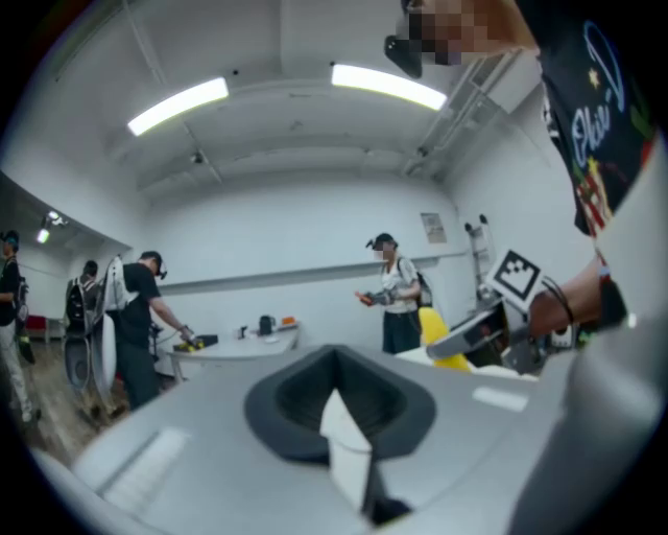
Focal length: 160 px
What's the distance from my viewpoint to pixel <229, 328> (feet)? Round it. Depth: 6 feet.
Compared with pixel <235, 269>, is pixel <330, 198> closer to the camera? No
how far between pixel <343, 325> and pixel <330, 198>
I need it in feet. Round it. They're about 6 feet apart.
Which sits further from the lens, pixel <267, 318> or pixel <343, 325>? Pixel <343, 325> is more distant.
